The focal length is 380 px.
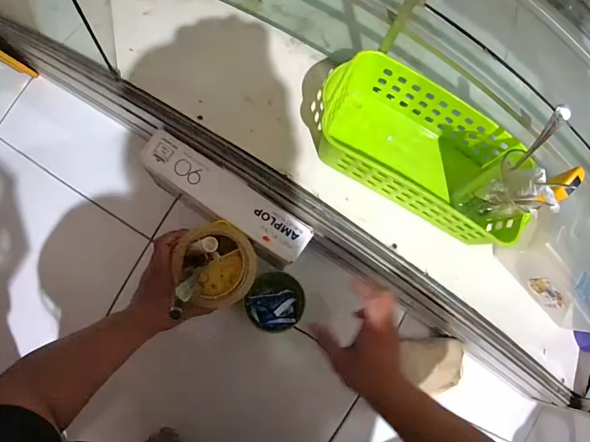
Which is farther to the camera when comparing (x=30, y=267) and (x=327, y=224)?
(x=30, y=267)

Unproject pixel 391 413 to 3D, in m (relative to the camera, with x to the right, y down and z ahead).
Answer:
(0.102, 0.194, 0.346)

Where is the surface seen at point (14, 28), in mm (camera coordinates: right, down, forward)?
(-442, -329, 438)

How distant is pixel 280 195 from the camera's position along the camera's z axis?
457mm

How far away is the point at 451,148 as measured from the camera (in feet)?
1.63

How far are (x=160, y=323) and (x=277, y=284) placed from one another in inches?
6.42

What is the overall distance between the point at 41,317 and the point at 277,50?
21.24 inches

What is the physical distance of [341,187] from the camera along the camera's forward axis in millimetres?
465

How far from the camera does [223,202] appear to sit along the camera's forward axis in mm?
461

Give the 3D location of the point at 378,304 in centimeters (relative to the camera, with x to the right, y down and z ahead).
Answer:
(8.3, 8.2, 37.0)

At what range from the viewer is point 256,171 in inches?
17.92

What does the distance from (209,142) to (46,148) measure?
1.058 feet

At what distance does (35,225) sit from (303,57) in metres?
0.49

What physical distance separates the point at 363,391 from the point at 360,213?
0.696 ft

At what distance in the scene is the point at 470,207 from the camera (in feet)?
1.50

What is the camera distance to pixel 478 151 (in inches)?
18.55

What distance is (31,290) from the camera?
502 mm

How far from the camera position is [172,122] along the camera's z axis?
45.7 cm

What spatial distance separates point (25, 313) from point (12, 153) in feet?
0.93
